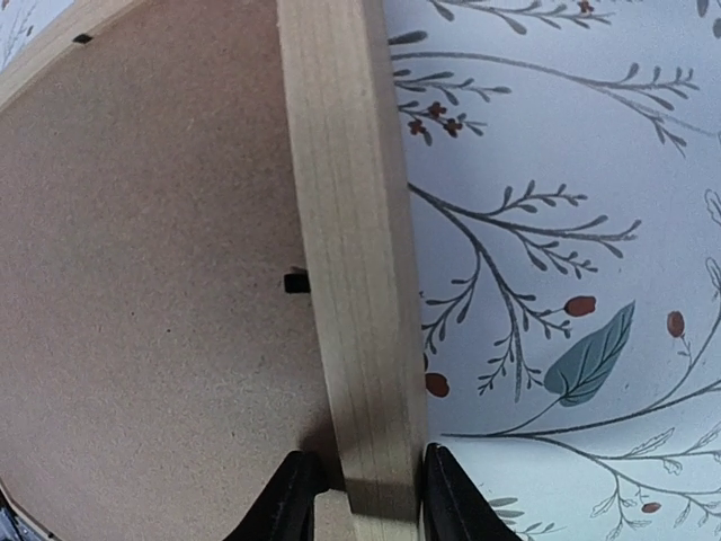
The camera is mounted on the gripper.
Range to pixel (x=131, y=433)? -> 11.7 centimeters
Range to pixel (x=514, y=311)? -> 9.1 centimeters
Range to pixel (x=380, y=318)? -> 7.5 centimeters
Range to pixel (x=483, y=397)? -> 9.8 centimeters
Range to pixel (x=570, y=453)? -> 9.5 centimeters
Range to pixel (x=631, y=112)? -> 7.3 centimeters
